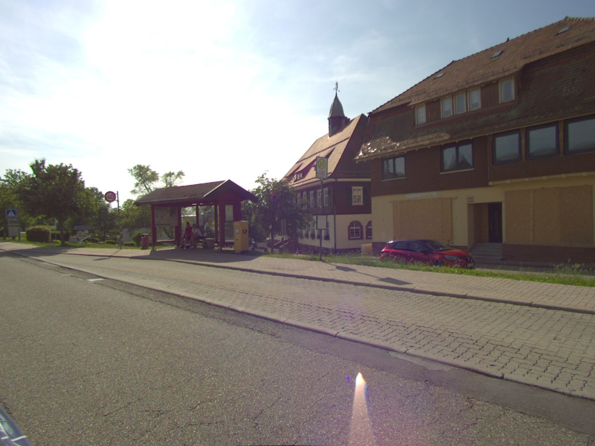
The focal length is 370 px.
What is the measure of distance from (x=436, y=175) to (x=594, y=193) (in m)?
8.00

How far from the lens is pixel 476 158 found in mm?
21448

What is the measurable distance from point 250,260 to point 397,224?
15.9 m

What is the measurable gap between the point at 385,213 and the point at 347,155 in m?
15.3

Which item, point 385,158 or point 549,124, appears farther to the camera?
point 385,158

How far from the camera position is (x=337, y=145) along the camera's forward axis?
46548 millimetres

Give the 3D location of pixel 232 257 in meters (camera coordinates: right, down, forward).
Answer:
(-2.46, 1.25, 13.88)

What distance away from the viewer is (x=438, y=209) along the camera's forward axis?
23464 millimetres

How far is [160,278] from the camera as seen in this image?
10005 millimetres

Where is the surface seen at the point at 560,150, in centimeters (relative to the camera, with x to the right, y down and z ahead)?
(1212, -326, 1766)

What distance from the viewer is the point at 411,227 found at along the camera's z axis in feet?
82.7

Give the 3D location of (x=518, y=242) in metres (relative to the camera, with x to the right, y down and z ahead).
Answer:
(11.45, 1.00, 19.78)

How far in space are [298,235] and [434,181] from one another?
15.7 m

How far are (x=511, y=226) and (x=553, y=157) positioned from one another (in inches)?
153

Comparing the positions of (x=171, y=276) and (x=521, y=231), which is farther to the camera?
(x=521, y=231)

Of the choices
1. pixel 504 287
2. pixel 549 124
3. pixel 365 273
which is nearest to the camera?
pixel 504 287

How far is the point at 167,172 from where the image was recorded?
75.3 m

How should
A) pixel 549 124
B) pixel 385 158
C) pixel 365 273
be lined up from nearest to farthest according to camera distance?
pixel 365 273, pixel 549 124, pixel 385 158

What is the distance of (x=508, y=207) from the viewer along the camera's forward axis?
20.2 meters

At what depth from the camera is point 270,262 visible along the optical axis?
12094 mm

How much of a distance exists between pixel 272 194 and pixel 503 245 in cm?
2190

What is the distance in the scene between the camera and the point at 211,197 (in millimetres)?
15891

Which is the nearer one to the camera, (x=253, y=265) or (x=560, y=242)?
(x=253, y=265)
